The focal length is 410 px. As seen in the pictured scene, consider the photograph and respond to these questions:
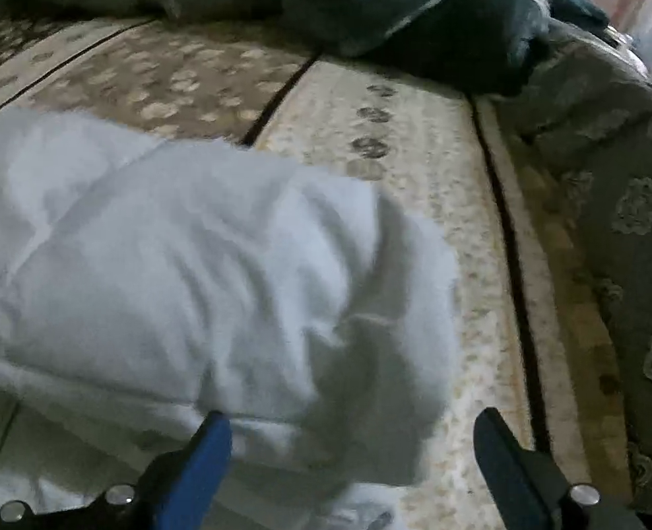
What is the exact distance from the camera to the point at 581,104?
1.602 feet

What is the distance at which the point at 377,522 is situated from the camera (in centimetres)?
16.3

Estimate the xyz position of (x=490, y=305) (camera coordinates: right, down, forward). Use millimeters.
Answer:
(145, 34, 336)

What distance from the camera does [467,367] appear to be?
0.29 meters

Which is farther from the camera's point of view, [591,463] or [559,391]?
[559,391]

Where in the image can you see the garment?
(138, 280)

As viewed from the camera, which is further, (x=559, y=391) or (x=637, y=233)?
(x=637, y=233)

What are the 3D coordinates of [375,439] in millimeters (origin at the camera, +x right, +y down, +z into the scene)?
(18, 66, 143)

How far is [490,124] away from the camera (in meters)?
0.62

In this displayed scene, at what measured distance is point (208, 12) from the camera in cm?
75.3

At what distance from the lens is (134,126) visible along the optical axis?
1.355 ft

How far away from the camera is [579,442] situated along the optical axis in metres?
0.25

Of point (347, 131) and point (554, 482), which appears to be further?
point (347, 131)

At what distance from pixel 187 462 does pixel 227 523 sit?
116mm

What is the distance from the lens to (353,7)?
2.062 ft

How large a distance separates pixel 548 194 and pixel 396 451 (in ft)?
1.49

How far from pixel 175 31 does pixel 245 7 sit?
6.67 inches

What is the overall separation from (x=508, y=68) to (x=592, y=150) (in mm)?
316
